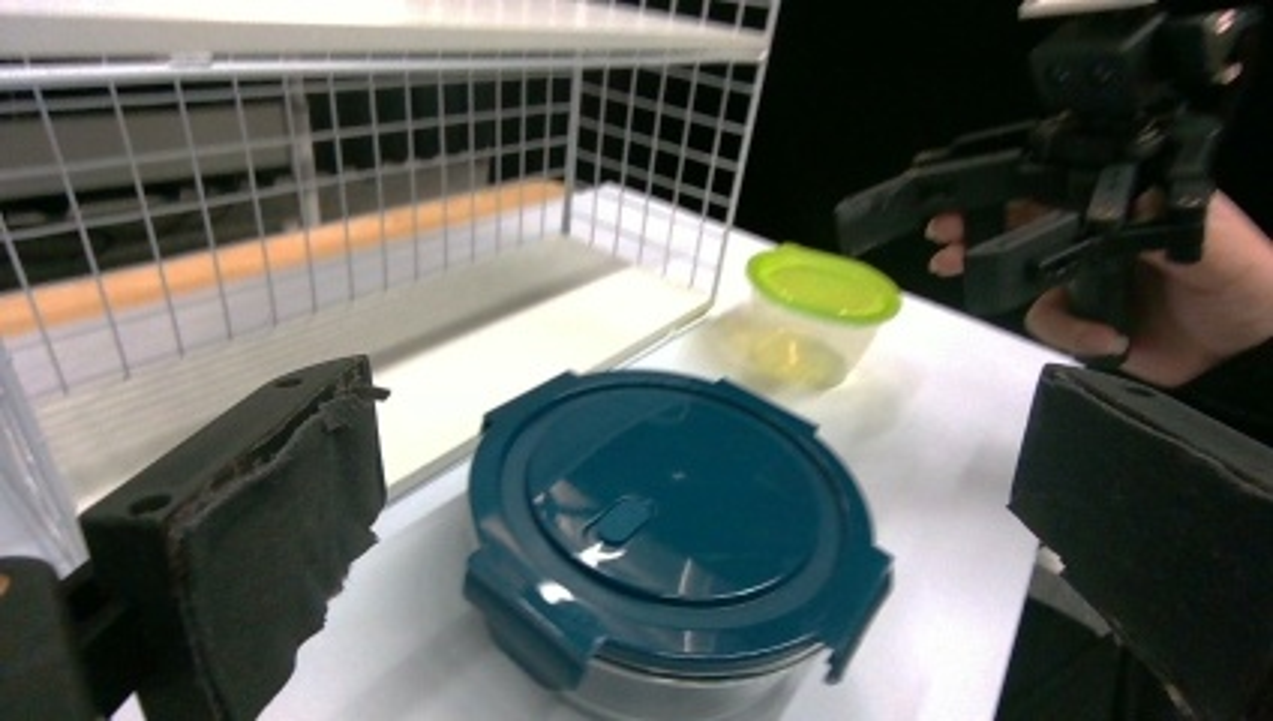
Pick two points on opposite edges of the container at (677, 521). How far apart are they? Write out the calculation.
Actual span ≈ 13.7 cm
Edges: (478, 543), (875, 543)
Span in the image = 875 − 478 = 397 px
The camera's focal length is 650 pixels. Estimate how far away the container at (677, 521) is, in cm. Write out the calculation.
Distance from the camera = focal length × actual span ÷ span in the image = 650 × 13.7 ÷ 397 = 22.4 cm
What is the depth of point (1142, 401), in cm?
7.5
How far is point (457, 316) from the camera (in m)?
0.42
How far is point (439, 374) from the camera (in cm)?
37.0
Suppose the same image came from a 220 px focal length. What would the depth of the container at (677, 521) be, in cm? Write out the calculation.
Distance from the camera = focal length × actual span ÷ span in the image = 220 × 13.7 ÷ 397 = 7.6 cm
